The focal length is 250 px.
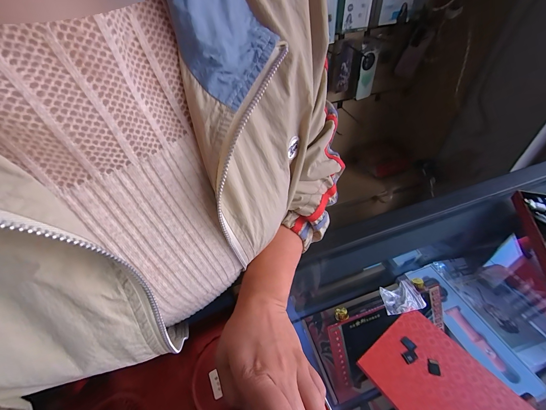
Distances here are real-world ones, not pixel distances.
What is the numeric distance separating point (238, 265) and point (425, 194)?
3.349 feet

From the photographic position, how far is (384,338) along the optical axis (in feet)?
0.983

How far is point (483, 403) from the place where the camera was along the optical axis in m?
0.250

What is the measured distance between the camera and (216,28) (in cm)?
14.2

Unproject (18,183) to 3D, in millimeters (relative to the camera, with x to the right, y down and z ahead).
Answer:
(-104, -9, 100)

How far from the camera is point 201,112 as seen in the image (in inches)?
5.97

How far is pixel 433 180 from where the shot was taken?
39.10 inches

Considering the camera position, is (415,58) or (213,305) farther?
(415,58)

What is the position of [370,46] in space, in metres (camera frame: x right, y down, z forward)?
(0.333, -0.540, 0.840)

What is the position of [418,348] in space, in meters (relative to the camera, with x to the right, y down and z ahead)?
(0.171, 0.169, 0.290)

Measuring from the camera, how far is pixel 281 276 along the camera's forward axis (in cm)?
28.7

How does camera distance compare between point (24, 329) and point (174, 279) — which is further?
point (174, 279)

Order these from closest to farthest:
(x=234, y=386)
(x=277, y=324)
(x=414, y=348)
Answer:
(x=234, y=386)
(x=277, y=324)
(x=414, y=348)

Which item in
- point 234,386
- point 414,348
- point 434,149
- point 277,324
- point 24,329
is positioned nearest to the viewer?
point 24,329

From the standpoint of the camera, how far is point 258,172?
0.666ft

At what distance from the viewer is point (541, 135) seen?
719 mm

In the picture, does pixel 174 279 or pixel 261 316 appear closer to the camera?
pixel 174 279

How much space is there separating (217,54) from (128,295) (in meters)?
0.152

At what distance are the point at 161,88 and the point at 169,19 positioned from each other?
0.037m

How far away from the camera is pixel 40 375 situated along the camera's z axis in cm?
13.9

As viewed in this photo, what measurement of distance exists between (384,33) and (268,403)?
43.11 inches

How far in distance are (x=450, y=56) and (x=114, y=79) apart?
0.922 meters

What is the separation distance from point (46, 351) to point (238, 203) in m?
0.141
